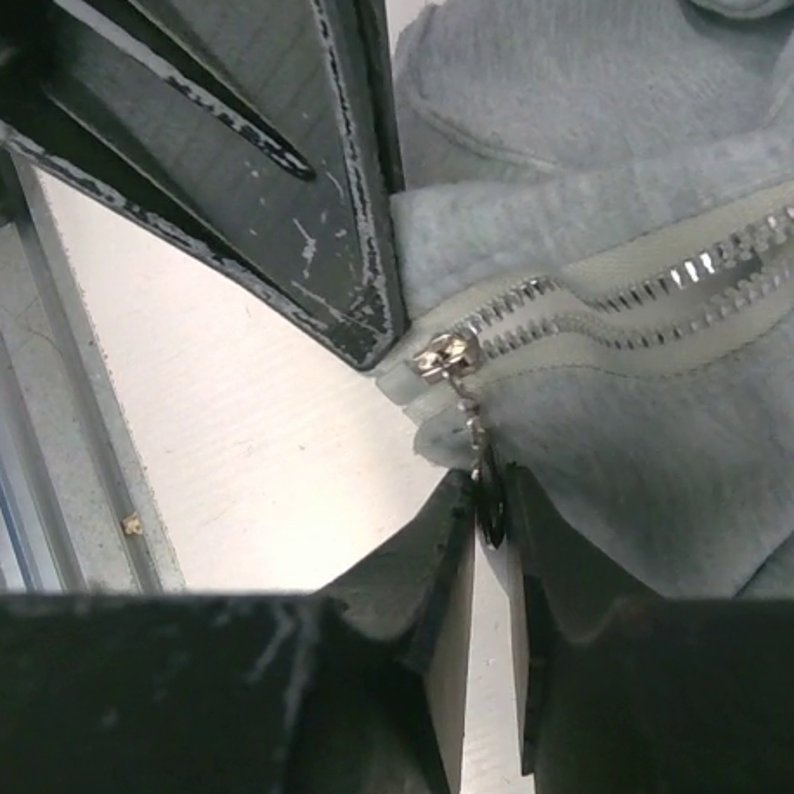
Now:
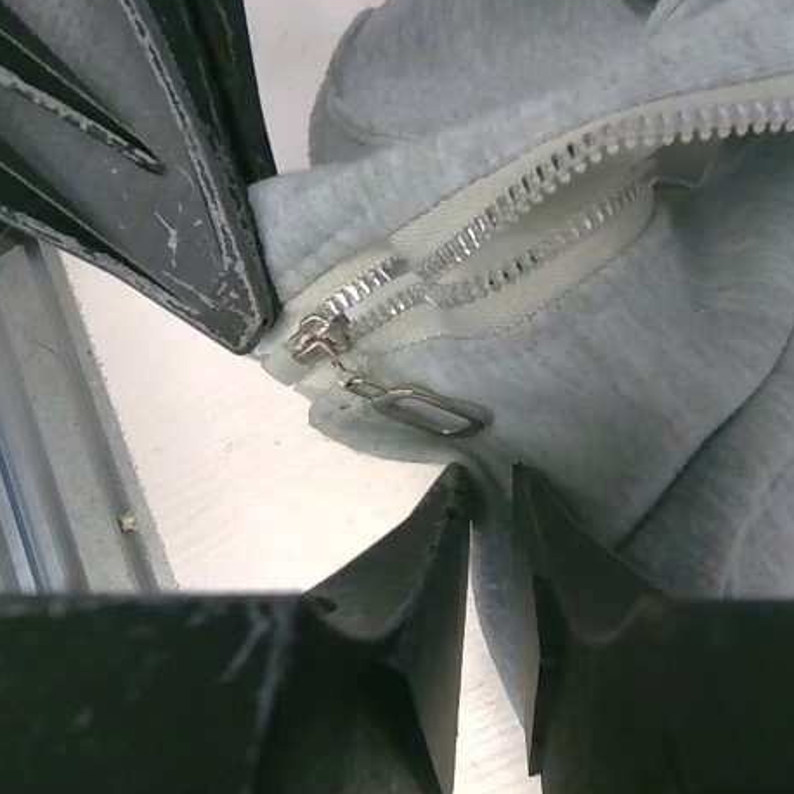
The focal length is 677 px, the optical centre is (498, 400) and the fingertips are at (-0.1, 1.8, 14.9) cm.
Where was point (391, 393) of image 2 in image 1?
[508, 417]
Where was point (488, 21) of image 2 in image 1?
[561, 30]
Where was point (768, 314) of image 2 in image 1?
out of view
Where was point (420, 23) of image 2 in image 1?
[496, 27]
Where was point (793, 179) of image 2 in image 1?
out of view
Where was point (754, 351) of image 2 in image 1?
out of view
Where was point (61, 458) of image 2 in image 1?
[57, 456]
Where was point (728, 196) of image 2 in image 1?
out of view
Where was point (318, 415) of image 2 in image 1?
[426, 438]
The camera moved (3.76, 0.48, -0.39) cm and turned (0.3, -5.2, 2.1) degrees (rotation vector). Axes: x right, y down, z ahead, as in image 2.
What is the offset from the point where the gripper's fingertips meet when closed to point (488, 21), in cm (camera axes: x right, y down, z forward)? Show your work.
Same point in image 1: (561, 30)
Lens distortion: small
With the camera's turn undone = (561, 30) rotated by (-0.3, 5.2, -2.1) degrees = (610, 27)
Parallax in x = 610 − 488 = 122 px
Pixels from centre = 610 − 498 = 112 px
Depth = (focal length × move right − pixels from centre × move ahead) ÷ parallax = (677 × 3.76 − 112 × (-0.39)) ÷ 122 = (2545.52 − (-43.68)) ÷ 122 = 2589.2 ÷ 122 = 21.2 cm
Right of the camera = (x − centre x) × depth ÷ focal length = (488 − 498) × 21.2 ÷ 677 = -0.3 cm
Down from the camera = (y − centre y) × depth ÷ focal length = (21 − 400) × 21.2 ÷ 677 = -11.9 cm
From the fingertips = (right, down, depth) − fingertips = (-0.3, -11.9, 21.2) − (-0.1, 1.8, 14.9) = (-0.2, -13.7, 6.3) cm
Between the fingers? no
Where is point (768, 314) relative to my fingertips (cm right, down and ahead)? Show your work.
Same point in image 1: out of view, so can't triangulate
Depth by eye ≈ 13.5 cm
Right of the camera = (x − centre x) × depth ÷ focal length = (768 − 498) × 13.5 ÷ 677 = 5.4 cm
Down from the camera = (y − centre y) × depth ÷ focal length = (314 − 400) × 13.5 ÷ 677 = -1.7 cm
From the fingertips = (right, down, depth) − fingertips = (5.4, -1.7, 13.5) − (-0.1, 1.8, 14.9) = (5.5, -3.5, -1.4) cm
Between the fingers? no
